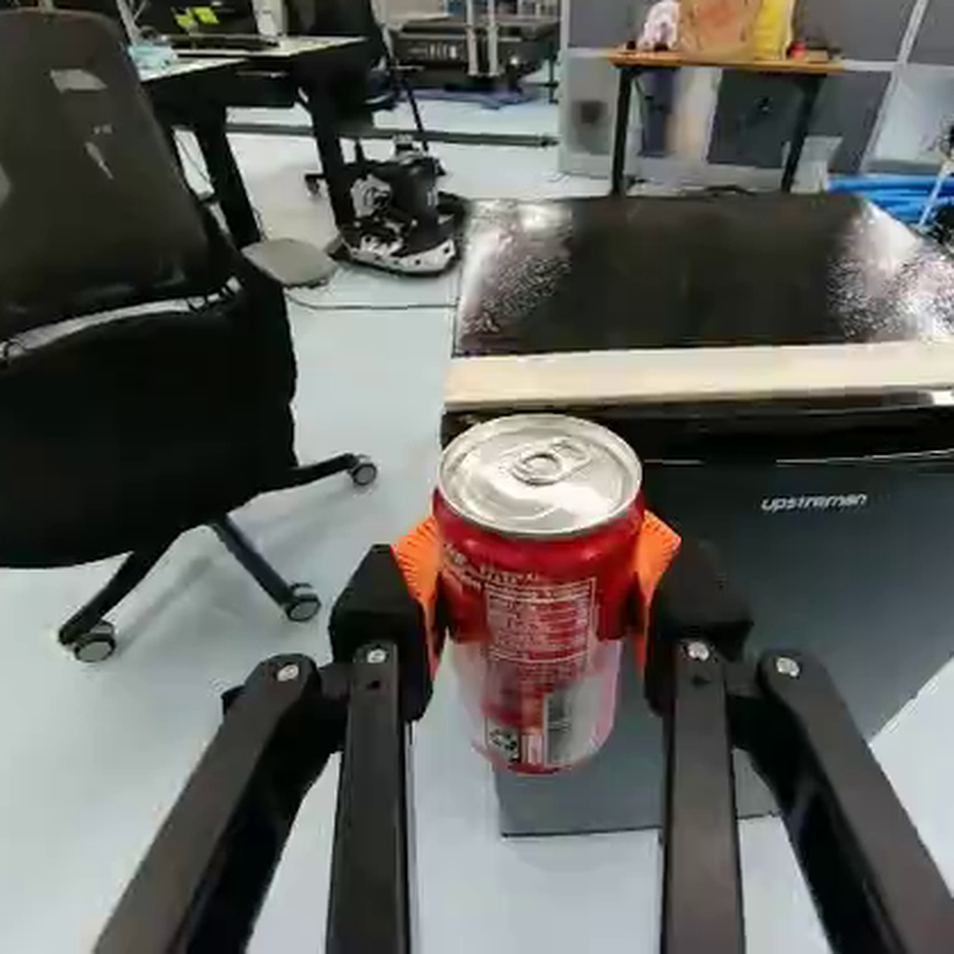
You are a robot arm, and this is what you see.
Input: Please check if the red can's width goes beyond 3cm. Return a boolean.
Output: true
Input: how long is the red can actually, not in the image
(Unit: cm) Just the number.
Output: 11.9
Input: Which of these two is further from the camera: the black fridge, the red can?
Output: black fridge
